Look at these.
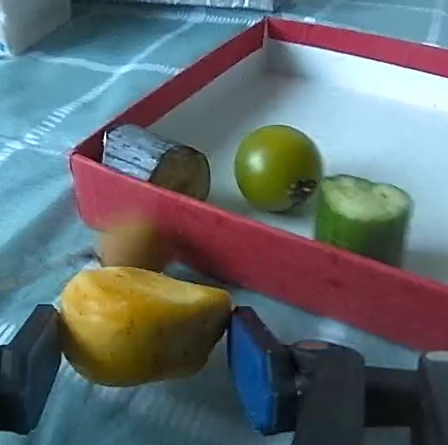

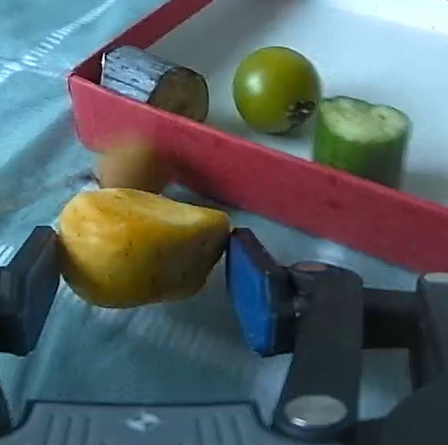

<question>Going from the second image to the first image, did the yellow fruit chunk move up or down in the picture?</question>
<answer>down</answer>
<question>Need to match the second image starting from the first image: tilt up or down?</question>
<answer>down</answer>
